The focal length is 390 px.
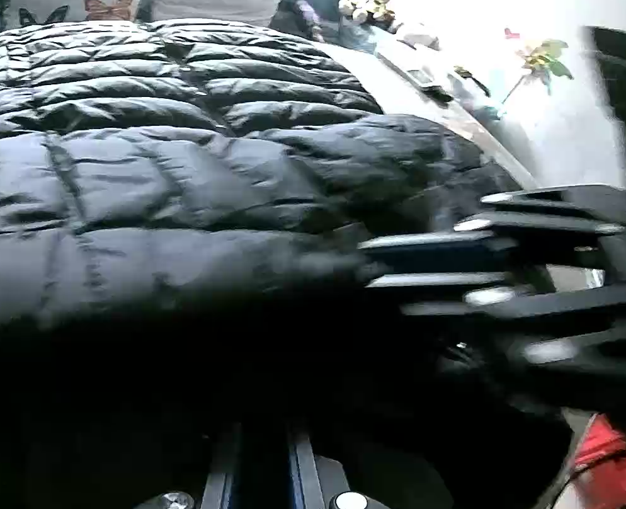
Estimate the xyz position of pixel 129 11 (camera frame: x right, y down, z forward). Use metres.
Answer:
(-0.689, -1.039, 1.251)

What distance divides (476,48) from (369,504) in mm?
2008

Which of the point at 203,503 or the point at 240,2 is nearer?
the point at 203,503

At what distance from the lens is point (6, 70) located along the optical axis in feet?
0.761

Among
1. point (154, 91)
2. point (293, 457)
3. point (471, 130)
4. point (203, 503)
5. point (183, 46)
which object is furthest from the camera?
point (471, 130)

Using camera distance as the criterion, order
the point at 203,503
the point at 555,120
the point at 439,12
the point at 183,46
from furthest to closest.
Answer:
the point at 439,12 > the point at 555,120 > the point at 183,46 > the point at 203,503

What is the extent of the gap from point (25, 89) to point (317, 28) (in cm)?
187.1

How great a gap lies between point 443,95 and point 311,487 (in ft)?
2.560

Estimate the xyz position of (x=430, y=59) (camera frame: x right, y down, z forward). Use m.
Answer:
(0.519, -0.854, 1.491)

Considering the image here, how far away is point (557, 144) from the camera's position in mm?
1379

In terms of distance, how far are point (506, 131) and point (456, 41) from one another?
52.5 centimetres

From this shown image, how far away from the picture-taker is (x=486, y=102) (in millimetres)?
1399

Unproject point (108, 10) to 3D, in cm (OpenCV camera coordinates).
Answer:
(-74.8, -102.0, 117.7)

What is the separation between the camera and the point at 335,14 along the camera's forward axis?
6.301 feet

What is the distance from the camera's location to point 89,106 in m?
0.234

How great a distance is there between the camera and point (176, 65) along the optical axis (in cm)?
33.3

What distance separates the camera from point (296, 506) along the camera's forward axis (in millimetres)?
70

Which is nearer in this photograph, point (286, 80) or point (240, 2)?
point (286, 80)

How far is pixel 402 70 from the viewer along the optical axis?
0.726m

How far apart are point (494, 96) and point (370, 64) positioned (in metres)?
1.124

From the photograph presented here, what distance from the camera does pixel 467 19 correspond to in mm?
1571

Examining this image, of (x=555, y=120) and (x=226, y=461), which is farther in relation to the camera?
(x=555, y=120)

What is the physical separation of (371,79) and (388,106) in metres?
0.103
